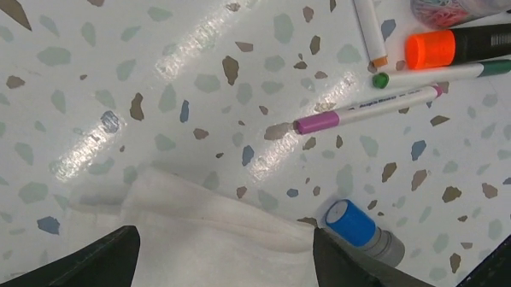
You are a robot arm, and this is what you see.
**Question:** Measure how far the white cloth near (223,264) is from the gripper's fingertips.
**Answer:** About 10 cm

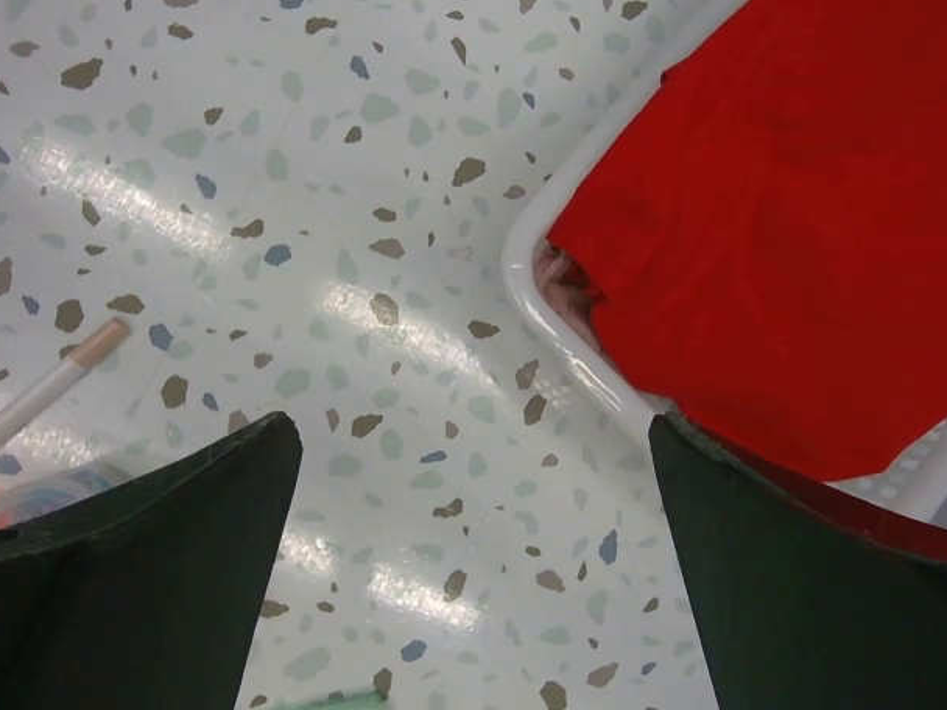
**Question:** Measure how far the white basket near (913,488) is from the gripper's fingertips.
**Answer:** About 30 cm

